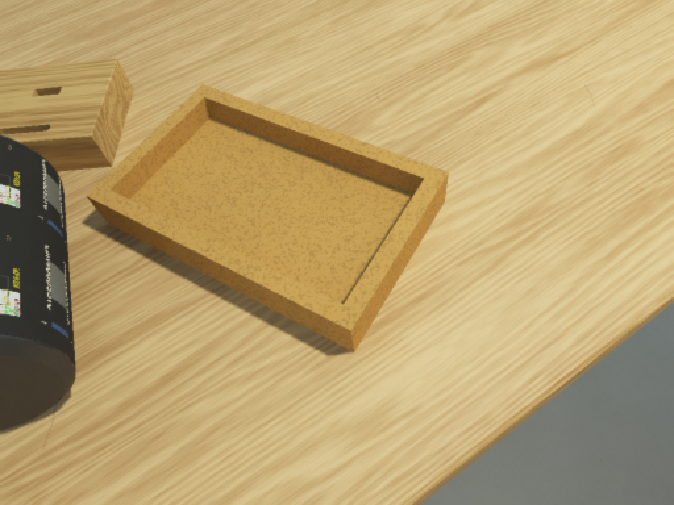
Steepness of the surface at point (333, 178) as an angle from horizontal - 0°
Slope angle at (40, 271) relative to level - 73°
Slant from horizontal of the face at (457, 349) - 0°
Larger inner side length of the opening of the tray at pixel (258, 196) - 13.4 centimetres
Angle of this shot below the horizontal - 56°
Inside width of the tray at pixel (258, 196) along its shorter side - 7.5 centimetres
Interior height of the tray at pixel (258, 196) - 1.4 centimetres
